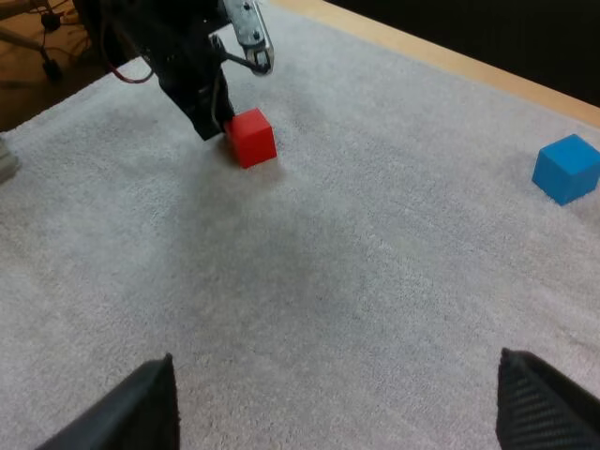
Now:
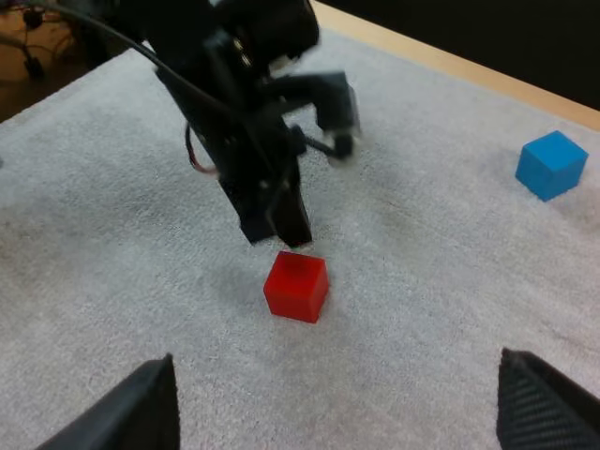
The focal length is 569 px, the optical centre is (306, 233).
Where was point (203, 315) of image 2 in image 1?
[218, 316]
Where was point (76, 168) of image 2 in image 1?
[94, 169]
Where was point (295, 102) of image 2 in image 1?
moved
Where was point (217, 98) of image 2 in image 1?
moved
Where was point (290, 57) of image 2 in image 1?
moved
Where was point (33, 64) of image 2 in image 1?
[51, 66]
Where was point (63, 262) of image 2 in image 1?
[80, 262]
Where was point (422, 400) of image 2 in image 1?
[437, 404]
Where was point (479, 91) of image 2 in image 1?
[496, 94]
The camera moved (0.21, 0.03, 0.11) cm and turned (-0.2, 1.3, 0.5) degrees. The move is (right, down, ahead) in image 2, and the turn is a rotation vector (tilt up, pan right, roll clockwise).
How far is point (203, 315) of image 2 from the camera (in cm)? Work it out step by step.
Match in image 1: (218, 316)
Lens distortion: small
Corrected for the turn = (218, 316) rotated by (0.2, -1.3, -0.5) degrees = (206, 315)
Disparity in x = 206 - 203 = 3 px, too small to triangulate
Depth by eye ≈ 48.9 cm
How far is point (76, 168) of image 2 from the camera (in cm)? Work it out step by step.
Match in image 1: (94, 169)
Lens distortion: small
Corrected for the turn = (94, 169) rotated by (0.2, -1.3, -0.5) degrees = (79, 168)
Disparity in x = 79 - 76 = 3 px, too small to triangulate
Depth by eye ≈ 62.5 cm
